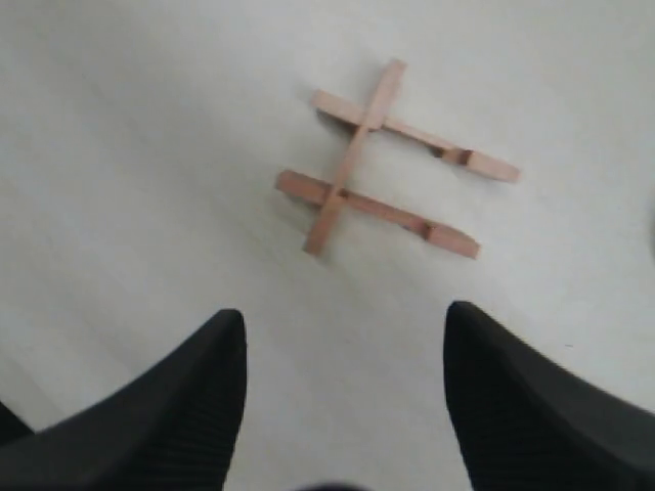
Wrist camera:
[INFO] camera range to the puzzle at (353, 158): 7.5 inches.
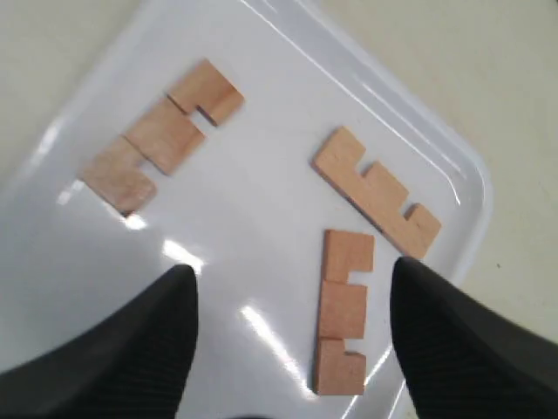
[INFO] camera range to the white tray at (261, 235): 8.0 inches.
